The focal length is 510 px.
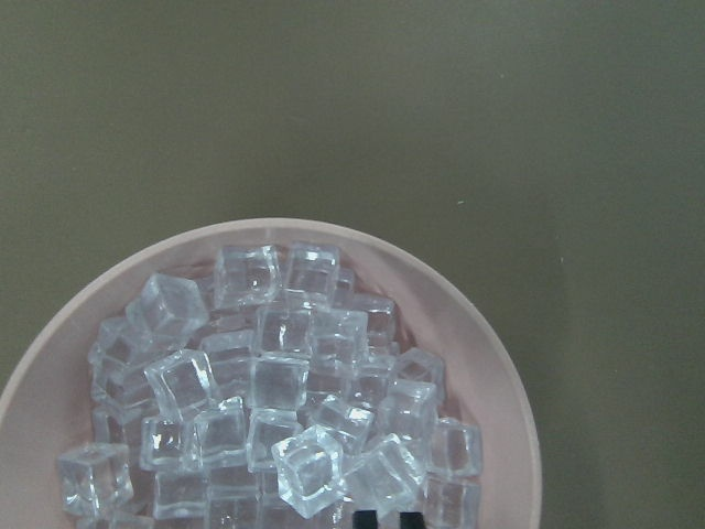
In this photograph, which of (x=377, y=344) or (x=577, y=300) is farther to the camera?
(x=577, y=300)

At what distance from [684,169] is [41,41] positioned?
382mm

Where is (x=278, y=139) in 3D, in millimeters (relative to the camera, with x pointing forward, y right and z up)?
(289, -42, 72)

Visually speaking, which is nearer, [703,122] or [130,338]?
[130,338]

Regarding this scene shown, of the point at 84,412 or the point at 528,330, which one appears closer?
the point at 84,412

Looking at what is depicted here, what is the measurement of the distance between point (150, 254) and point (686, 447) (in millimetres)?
322

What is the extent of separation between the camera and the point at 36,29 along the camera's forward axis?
0.905 ft

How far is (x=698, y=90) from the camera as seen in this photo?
321mm

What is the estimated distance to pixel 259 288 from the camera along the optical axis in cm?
21.4

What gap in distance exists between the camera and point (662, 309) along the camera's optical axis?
31.1 cm

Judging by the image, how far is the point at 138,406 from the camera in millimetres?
215

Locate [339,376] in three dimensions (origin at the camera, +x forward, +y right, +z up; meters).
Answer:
(0.225, -0.006, -0.048)

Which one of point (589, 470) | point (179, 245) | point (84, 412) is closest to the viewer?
point (179, 245)

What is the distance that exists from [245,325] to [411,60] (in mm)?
184

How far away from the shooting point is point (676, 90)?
0.32 metres

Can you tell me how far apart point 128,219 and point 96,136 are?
0.05 m

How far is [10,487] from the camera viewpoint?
0.18 m

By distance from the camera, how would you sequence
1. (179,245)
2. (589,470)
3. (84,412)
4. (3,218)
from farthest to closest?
(589,470) → (3,218) → (84,412) → (179,245)

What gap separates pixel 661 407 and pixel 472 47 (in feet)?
0.80

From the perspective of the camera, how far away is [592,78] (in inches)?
12.33

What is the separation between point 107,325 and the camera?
20.3cm

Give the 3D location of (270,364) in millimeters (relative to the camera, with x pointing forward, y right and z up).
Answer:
(221, -36, -42)
